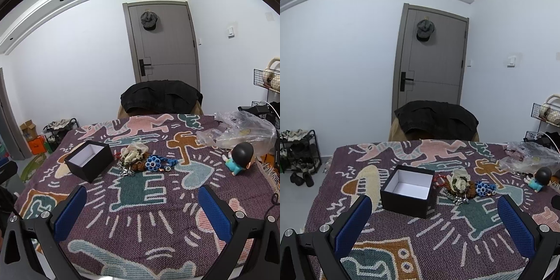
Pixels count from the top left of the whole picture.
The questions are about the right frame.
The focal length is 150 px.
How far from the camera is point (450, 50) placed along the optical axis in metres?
1.652

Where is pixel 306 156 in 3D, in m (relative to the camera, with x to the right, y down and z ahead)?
(-1.377, 0.162, 1.427)

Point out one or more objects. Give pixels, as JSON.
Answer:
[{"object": "open black box", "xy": [408, 193]}]

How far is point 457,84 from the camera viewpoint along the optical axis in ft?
6.084

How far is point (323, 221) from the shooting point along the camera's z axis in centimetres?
24.6

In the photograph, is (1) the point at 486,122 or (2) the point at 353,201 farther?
(1) the point at 486,122

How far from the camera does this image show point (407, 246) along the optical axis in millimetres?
229

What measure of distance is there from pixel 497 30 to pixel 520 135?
1.104 meters

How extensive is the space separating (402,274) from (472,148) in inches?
22.77

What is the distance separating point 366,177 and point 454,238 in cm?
30.1

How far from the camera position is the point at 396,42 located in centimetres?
147.1

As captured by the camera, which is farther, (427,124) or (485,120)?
(485,120)

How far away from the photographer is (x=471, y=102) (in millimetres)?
1694

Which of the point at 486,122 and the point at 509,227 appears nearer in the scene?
the point at 509,227

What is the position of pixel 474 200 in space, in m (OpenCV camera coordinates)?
(0.144, 0.161, 0.357)

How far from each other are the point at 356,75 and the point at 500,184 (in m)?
1.731

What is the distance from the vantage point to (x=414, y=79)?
1.699 m

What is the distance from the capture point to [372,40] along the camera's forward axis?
1.401 metres
